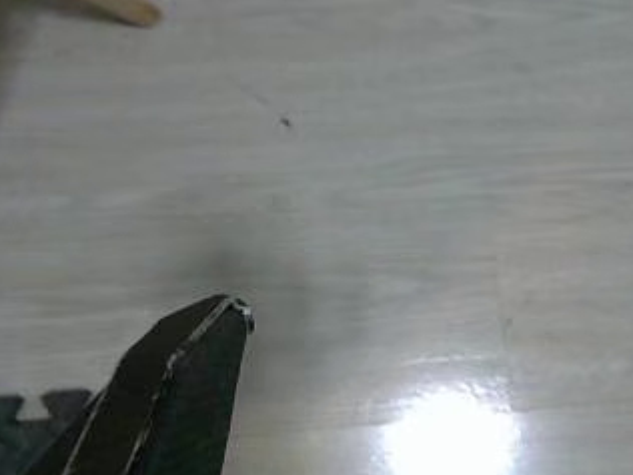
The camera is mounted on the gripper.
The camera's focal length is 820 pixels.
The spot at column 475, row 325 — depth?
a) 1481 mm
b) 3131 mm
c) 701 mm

c

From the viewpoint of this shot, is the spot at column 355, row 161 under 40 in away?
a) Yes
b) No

a

